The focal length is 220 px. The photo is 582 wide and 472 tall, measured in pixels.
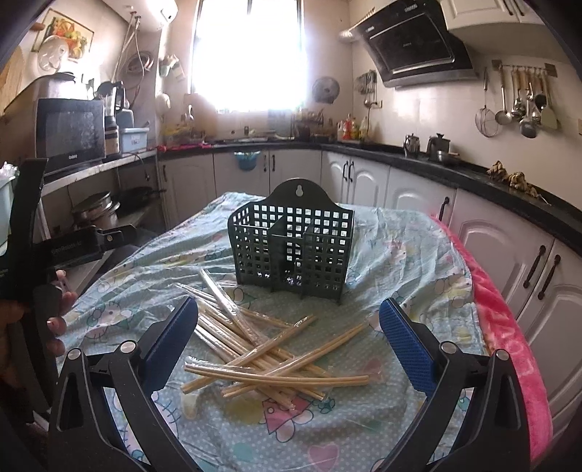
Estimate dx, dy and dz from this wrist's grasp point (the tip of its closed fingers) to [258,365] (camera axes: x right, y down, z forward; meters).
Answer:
(-0.036, 0.105, 0.089)

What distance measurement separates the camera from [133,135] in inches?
40.74

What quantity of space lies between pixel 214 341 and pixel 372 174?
1.089 m

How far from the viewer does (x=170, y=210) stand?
1564 mm

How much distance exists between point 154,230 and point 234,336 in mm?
1546

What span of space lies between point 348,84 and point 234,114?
1.240m

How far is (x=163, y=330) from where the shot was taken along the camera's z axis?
0.073 meters

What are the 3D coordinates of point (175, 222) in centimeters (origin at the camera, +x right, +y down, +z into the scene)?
(-90.8, -12.5, 161.3)

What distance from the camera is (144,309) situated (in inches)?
10.58

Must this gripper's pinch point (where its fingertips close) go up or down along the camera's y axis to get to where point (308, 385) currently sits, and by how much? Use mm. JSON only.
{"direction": "down", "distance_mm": 112}

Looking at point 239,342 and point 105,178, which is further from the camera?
point 105,178

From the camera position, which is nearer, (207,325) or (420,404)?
(420,404)

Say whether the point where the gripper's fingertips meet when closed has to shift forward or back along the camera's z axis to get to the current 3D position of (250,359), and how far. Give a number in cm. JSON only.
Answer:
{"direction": "forward", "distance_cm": 9.1}

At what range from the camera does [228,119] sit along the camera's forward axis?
1.880 metres

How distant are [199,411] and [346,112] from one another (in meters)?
2.473

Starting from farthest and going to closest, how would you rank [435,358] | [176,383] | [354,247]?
[354,247] → [176,383] → [435,358]

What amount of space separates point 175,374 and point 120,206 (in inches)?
56.72

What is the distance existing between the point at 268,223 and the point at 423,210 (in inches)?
26.82

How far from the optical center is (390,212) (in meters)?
0.677

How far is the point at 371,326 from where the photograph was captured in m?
0.271

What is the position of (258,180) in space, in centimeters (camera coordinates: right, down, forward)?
(-23.0, -43.9, 163.9)

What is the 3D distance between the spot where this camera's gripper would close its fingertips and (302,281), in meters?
0.203

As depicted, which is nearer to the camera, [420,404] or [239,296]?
[420,404]

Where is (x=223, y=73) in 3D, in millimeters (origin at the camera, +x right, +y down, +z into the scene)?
(-648, -1631, 1687)

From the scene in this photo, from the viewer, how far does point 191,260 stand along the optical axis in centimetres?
43.0

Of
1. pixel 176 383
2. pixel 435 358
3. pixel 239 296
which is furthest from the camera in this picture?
pixel 239 296

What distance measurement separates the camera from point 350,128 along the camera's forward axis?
1765 millimetres
